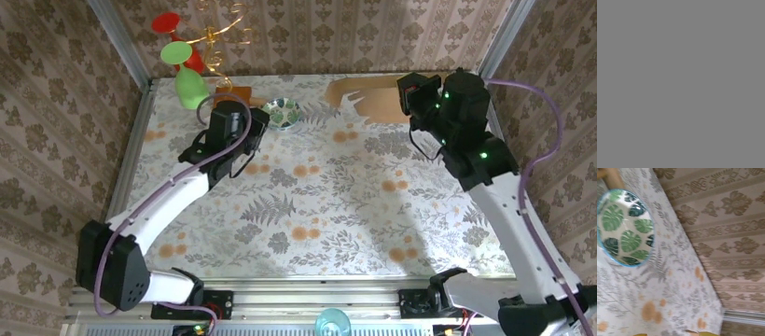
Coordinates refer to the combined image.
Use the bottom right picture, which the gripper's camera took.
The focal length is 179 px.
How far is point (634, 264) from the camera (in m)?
0.299
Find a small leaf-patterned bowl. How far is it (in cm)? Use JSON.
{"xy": [624, 228], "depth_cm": 33.3}
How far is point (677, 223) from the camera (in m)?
0.507
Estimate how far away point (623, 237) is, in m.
0.332
